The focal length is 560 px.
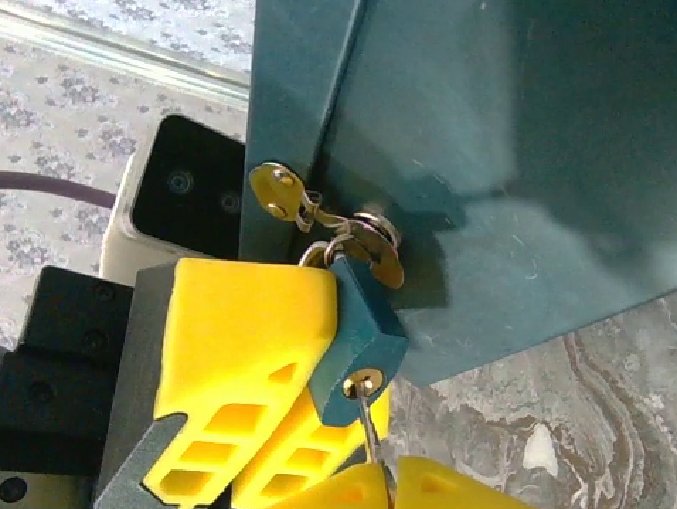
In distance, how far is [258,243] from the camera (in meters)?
0.148

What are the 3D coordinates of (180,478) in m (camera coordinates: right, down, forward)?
(-0.032, 0.046, 0.114)

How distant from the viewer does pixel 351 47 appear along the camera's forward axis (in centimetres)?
8.7

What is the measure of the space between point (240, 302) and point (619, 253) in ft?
0.213

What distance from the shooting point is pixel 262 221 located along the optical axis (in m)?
0.138

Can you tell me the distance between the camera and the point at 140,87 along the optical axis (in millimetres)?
791

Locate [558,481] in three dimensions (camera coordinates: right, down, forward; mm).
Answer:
(76, 79, 182)

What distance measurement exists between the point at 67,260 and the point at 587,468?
0.693 meters

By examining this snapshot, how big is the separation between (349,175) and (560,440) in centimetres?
13.4

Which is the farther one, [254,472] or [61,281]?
[61,281]

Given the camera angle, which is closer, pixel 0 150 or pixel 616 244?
pixel 616 244

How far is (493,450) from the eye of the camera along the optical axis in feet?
0.743

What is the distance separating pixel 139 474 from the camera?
10.8 centimetres

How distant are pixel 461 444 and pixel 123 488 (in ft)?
0.592

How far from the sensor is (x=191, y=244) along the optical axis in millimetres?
171

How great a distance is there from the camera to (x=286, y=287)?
10.3cm

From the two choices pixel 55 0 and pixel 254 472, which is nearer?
pixel 254 472
